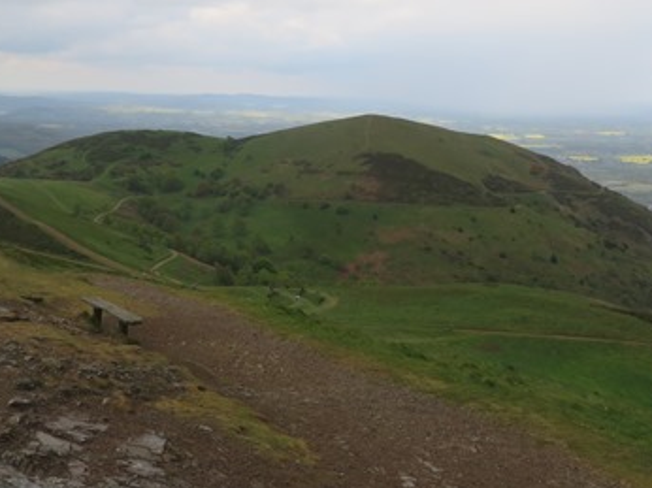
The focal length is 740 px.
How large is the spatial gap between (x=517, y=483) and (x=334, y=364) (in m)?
10.2

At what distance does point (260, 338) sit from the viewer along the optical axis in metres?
33.1

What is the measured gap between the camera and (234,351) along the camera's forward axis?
30362mm

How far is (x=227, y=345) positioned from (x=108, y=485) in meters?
15.0

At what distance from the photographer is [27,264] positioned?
48756mm

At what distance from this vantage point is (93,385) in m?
21.1

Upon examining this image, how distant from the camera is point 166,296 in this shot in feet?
132

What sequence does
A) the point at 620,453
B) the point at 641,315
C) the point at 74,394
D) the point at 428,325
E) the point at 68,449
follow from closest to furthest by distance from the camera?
the point at 68,449 → the point at 74,394 → the point at 620,453 → the point at 428,325 → the point at 641,315

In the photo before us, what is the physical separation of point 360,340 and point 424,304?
32.7 meters

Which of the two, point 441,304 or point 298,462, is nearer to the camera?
point 298,462

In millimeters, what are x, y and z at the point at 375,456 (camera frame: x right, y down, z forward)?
(1413, 6032, 22100)

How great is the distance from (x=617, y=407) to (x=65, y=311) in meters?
24.9

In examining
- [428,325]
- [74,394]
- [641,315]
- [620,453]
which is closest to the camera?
[74,394]

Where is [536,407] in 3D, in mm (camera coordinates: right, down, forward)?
(8017, 6181, 29413)

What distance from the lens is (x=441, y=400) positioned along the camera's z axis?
28465 mm

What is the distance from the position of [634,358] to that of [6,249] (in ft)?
156

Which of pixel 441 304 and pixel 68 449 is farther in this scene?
pixel 441 304

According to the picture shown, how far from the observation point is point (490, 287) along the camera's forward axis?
7456cm

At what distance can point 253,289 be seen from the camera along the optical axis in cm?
5819

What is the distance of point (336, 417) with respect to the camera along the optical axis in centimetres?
2481

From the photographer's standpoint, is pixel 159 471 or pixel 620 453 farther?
pixel 620 453

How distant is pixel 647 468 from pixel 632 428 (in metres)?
5.02

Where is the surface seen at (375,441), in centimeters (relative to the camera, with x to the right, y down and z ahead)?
(149, 592, 2330)
